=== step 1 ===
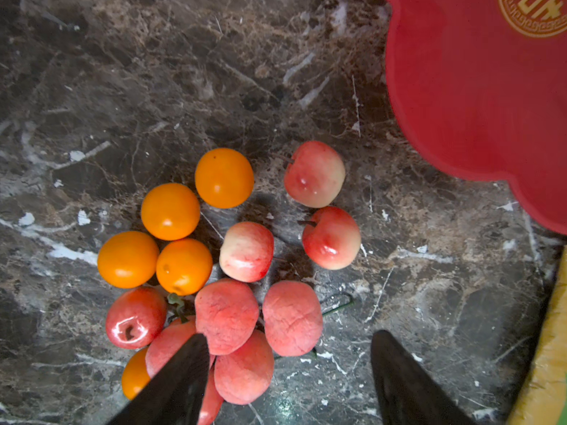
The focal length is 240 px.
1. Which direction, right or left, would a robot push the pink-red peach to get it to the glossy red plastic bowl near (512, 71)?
right
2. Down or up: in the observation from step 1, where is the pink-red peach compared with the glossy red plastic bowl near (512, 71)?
down
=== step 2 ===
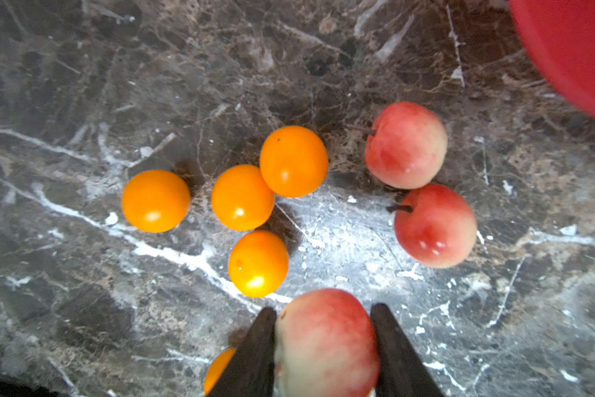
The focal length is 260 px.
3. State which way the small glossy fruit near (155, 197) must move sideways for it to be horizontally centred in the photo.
right
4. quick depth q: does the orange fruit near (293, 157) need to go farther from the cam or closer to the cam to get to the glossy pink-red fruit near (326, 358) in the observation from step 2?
closer
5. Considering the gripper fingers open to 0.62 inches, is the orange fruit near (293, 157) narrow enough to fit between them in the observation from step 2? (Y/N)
N
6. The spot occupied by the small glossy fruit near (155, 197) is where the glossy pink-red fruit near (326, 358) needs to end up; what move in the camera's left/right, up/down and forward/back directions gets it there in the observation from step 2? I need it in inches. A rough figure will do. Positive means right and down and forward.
(-4, -1, +3)
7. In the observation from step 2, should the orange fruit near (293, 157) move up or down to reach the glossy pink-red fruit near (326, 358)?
down
